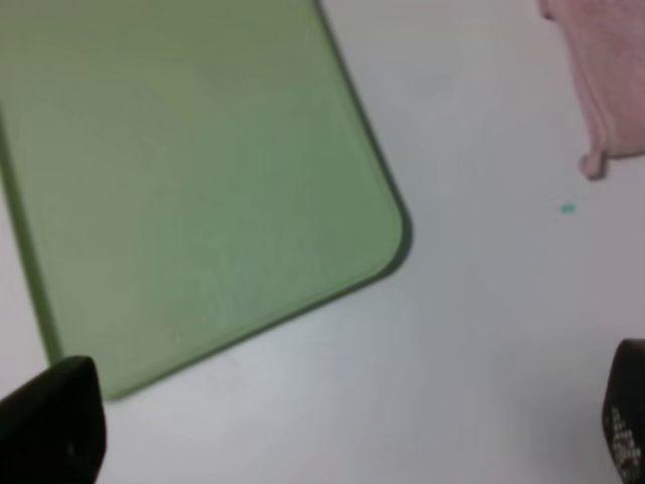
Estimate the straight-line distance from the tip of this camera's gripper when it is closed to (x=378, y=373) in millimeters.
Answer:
268

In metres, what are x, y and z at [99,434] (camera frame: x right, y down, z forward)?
(-0.046, 0.038, 0.123)

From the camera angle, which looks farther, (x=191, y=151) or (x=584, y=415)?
(x=191, y=151)

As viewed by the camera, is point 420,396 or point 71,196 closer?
point 420,396

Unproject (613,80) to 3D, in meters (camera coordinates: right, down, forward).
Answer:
(0.176, -0.102, 0.380)

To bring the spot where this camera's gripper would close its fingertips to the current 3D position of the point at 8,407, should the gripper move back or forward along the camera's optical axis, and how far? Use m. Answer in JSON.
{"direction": "back", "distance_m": 0.024}

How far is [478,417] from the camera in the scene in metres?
0.37

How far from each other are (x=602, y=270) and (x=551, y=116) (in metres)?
0.10

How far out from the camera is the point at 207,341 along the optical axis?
16.05 inches

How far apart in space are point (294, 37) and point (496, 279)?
0.22 meters

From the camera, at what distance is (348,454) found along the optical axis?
0.38 m

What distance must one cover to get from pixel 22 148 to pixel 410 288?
0.30 meters

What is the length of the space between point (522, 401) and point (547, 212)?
117 mm

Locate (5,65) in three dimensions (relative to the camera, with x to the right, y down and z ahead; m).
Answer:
(-0.249, -0.140, 0.477)

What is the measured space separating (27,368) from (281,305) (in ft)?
0.61

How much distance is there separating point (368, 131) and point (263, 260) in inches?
4.43

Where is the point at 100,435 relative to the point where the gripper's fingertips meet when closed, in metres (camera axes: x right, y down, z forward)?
(-0.049, 0.008, 0.000)

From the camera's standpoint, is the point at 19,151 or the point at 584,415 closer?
the point at 584,415

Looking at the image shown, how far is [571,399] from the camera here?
363mm

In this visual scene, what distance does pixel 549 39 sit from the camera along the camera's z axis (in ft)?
1.33

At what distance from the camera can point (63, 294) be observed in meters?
0.43

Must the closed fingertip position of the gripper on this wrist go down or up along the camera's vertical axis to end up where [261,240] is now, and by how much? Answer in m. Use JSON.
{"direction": "up", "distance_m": 0.034}

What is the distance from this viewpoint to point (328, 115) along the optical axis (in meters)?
0.42

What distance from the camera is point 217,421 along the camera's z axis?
39.9 centimetres

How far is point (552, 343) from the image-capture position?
0.37 m
